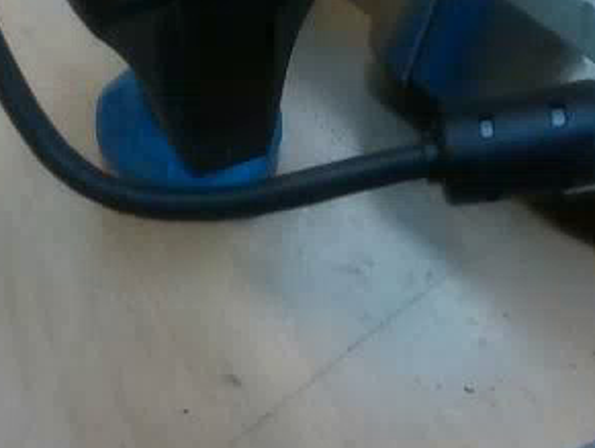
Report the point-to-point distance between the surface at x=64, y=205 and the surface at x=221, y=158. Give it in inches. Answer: 2.5
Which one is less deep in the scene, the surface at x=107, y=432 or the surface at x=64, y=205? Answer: surface at x=107, y=432
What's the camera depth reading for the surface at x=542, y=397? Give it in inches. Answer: 11.8
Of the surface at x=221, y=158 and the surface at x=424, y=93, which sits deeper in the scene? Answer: surface at x=424, y=93
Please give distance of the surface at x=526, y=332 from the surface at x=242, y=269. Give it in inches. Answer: 2.9
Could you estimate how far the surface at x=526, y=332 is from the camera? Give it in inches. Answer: 12.3
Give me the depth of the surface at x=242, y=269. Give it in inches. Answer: 12.6
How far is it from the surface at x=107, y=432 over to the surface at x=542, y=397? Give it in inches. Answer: 4.1
